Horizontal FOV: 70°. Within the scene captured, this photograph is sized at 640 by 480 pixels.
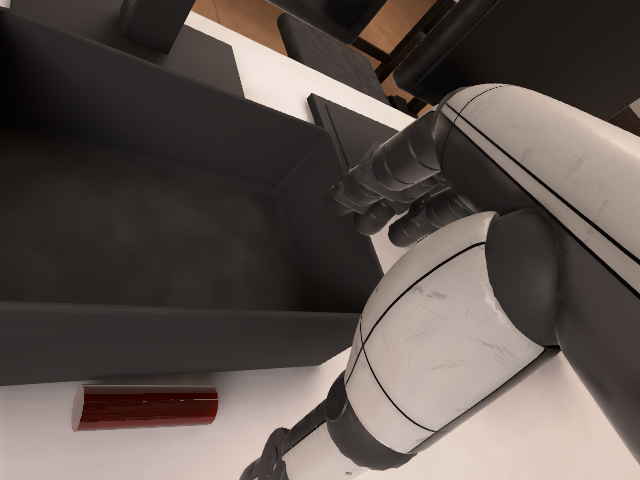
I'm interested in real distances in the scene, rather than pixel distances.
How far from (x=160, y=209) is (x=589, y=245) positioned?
0.388 m

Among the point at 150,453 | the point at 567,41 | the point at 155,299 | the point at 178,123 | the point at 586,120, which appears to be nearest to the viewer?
the point at 586,120

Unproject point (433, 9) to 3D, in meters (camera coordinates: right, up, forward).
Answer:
(0.665, 1.351, 2.655)

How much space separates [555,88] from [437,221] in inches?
24.00

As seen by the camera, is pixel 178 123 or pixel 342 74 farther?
pixel 342 74

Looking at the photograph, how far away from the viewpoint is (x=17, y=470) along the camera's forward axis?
0.262 meters

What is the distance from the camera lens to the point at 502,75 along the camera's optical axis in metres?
0.673

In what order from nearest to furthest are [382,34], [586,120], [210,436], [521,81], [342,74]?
[586,120], [210,436], [521,81], [342,74], [382,34]

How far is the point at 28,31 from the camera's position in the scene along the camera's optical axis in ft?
1.019

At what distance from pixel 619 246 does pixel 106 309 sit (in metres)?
0.224

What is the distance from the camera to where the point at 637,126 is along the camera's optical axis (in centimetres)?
351.8

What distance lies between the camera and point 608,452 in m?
0.710

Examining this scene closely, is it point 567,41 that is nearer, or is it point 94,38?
point 94,38

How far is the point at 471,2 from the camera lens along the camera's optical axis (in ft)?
1.847

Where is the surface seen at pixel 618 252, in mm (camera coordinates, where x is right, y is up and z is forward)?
(52, -2, 79)

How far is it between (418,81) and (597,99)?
375 mm

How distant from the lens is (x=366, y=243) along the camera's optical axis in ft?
1.360

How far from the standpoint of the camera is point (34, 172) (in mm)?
360

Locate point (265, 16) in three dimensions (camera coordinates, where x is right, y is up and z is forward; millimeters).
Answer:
(-309, 1268, 2570)

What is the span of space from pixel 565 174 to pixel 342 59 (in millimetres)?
1653

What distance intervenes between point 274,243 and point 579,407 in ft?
1.942

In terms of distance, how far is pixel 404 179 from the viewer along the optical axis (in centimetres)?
20.3

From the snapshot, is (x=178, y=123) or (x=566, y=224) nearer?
(x=566, y=224)
